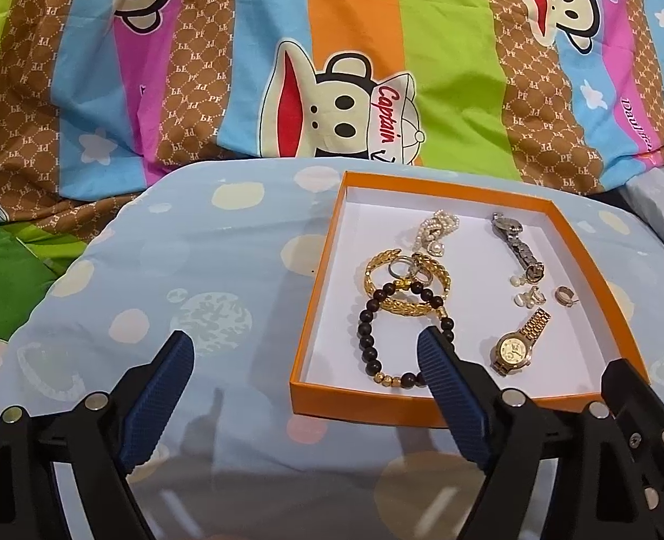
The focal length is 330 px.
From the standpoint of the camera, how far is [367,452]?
0.458 ft

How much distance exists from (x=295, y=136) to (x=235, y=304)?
269 millimetres

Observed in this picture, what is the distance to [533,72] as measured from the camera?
36.7cm

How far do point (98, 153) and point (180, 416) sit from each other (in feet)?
1.455

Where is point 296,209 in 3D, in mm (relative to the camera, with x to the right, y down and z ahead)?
(-31, -53, 288)

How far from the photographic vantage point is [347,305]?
20.7cm

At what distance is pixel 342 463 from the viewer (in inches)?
5.33

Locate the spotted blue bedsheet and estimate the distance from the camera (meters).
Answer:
(194, 267), 0.229 meters

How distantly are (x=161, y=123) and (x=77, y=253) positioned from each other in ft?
0.770

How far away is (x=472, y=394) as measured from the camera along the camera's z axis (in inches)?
3.03

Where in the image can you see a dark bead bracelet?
(367,332)

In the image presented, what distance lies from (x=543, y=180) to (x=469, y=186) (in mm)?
223

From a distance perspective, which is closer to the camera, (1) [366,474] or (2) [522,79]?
(1) [366,474]

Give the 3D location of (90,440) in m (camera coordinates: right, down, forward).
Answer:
(-0.049, 0.038, 0.050)

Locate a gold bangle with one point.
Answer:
(405, 306)

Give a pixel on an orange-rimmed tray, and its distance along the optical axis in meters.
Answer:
(357, 402), 0.135 meters

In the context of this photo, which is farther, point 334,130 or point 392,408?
point 334,130

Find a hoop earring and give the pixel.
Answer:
(564, 294)

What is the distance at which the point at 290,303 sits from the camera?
0.208m

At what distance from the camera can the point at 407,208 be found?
0.294 m

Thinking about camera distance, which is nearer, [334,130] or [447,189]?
[447,189]

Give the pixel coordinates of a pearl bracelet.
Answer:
(438, 229)

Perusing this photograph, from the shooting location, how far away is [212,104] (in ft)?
1.295
